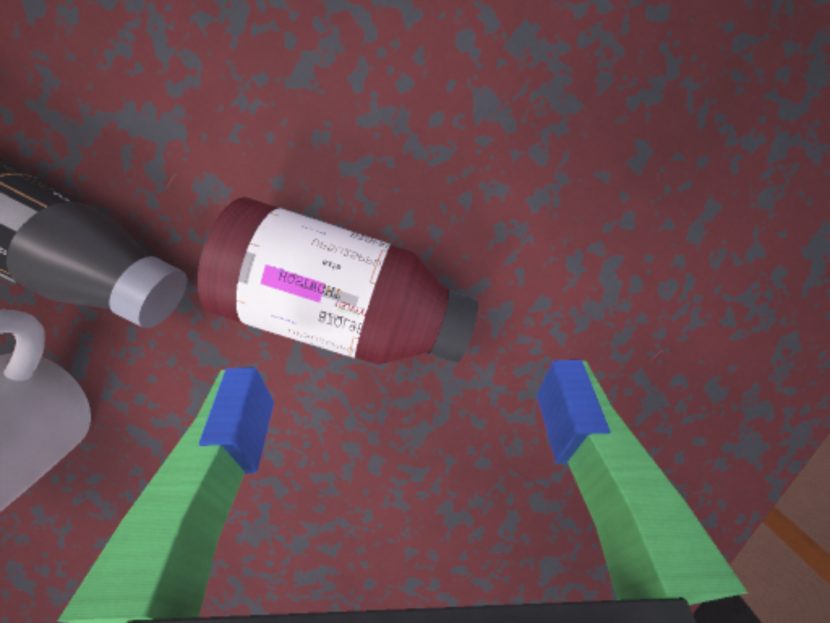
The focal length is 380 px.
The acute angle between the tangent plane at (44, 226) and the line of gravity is 49 deg.
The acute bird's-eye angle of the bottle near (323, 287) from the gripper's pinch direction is 19 deg.
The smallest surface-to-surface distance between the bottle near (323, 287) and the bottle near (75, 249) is 2.6 centimetres.
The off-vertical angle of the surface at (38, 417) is 7 deg.
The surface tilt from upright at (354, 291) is 71 deg.
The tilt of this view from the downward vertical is 16 deg.
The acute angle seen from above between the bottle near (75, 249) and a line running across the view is 29 deg.
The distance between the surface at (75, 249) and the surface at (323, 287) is 10.5 centimetres.
